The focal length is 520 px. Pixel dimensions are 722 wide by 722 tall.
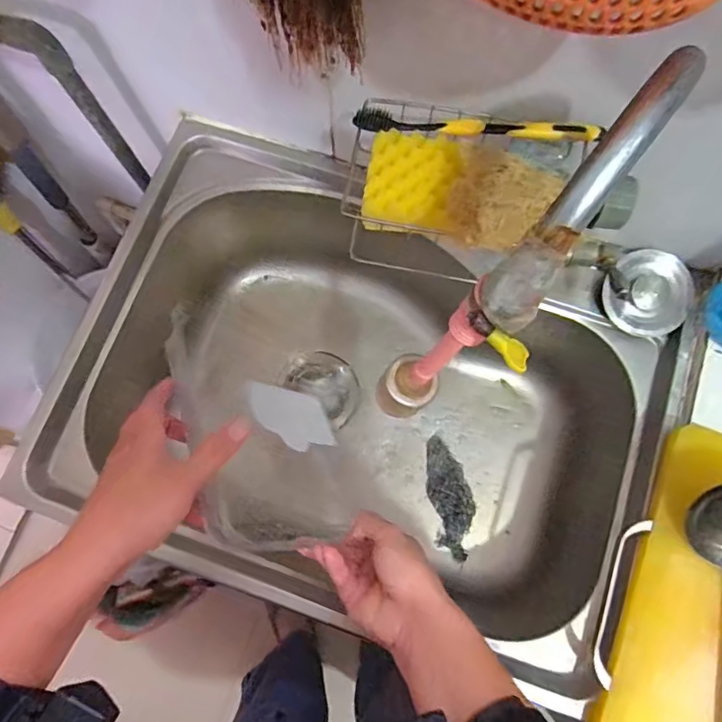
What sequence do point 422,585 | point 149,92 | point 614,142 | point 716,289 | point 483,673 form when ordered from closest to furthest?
point 614,142
point 483,673
point 422,585
point 716,289
point 149,92

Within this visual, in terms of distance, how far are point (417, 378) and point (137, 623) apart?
87.4 cm

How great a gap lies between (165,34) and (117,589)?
0.90 m

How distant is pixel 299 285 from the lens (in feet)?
2.34

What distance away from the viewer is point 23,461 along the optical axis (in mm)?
481

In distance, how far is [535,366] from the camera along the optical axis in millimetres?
668

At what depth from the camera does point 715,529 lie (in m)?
0.43

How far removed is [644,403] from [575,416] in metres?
0.10

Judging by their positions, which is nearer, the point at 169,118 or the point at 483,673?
the point at 483,673

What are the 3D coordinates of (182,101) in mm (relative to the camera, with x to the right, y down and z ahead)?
(-191, -278, 557)

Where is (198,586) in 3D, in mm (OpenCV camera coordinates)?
(-312, 432, 995)

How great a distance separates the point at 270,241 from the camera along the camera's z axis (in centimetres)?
68.3

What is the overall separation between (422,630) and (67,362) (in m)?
0.40

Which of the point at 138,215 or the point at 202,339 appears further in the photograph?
the point at 202,339

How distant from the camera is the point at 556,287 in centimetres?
54.4

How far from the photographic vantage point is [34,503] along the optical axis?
0.50 metres

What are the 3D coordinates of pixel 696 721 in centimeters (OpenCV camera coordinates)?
(27.1, 29.1, 41.9)

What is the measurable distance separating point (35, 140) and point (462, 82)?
754 millimetres

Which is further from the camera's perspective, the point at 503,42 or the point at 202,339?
the point at 202,339

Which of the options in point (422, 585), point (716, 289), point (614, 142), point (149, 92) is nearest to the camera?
point (614, 142)

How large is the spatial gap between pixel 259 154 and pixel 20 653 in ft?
1.65

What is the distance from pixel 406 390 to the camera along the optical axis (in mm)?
387

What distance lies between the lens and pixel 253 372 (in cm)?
72.9
